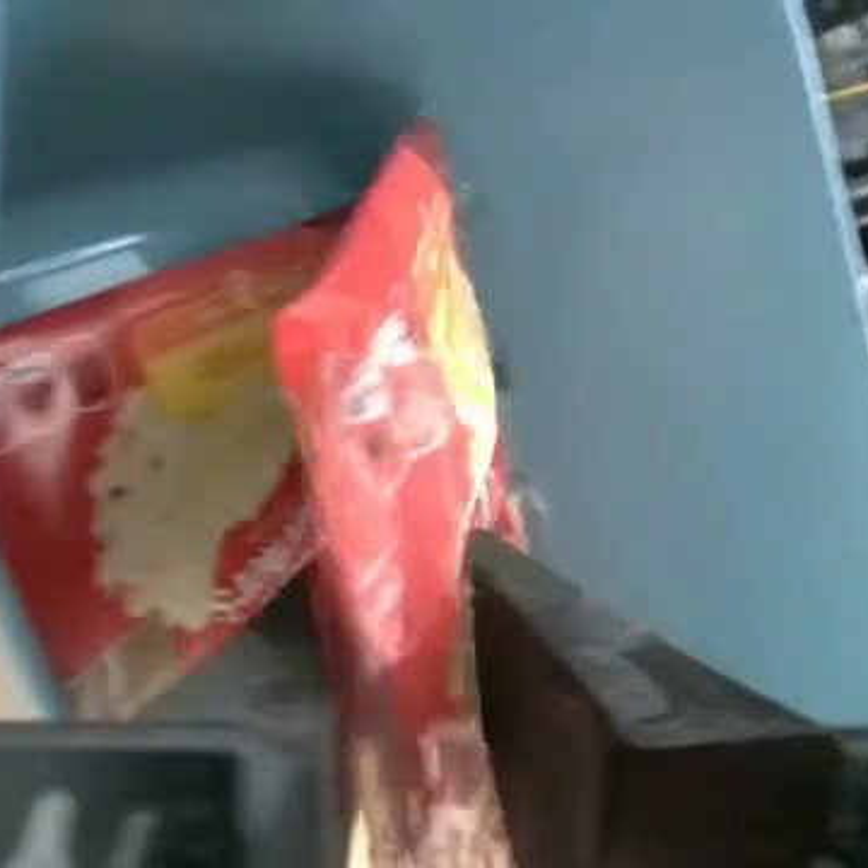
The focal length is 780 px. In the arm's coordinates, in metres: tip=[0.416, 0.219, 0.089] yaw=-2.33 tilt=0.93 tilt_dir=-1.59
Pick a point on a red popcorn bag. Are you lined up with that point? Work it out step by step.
Red popcorn bag: pixel (379, 333)
Going straight down, the gripper lands at: (114, 594)
Error right in the image: about -0.024 m (measured parallel to the ground, though from here the point appears right of the landing spot)
Error up in the image: about 0.025 m
Image right, in the arm's axes = (cos(yaw), sin(yaw)) = (cos(-2.33), sin(-2.33)) = (-0.688, -0.725)
Image up, in the arm's axes = (-sin(yaw), cos(yaw)) = (0.725, -0.688)
Move = error right * image right + error up * image up = -0.024 * (-0.688, -0.725) + 0.025 * (0.725, -0.688) = (0.035, 0.000) m
Goal = tip + move = (0.416, 0.219) + (0.035, 0.000) = (0.451, 0.219) m
Distance to move = sqrt(0.035^2 + 0.000^2) = 0.035 m
Lined up (within 0.02 m)? 0.035 >= 0.02, so no
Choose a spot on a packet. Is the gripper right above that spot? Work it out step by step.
Packet: pixel (133, 473)
Going straight down, the gripper lands at: (114, 594)
Error right in the image: about -0.018 m (measured parallel to the ground, though from here the point appears right of the landing spot)
Error up in the image: about 0.019 m
Image right, in the arm's axes = (cos(yaw), sin(yaw)) = (cos(-2.33), sin(-2.33)) = (-0.688, -0.725)
Image up, in the arm's axes = (-sin(yaw), cos(yaw)) = (0.725, -0.688)
Move = error right * image right + error up * image up = -0.018 * (-0.688, -0.725) + 0.019 * (0.725, -0.688) = (0.026, 0.000) m
Goal = tip + move = (0.416, 0.219) + (0.026, 0.000) = (0.442, 0.219) m
Distance to move = sqrt(0.026^2 + 0.000^2) = 0.026 m
Lined up (within 0.02 m)? 0.026 >= 0.02, so no
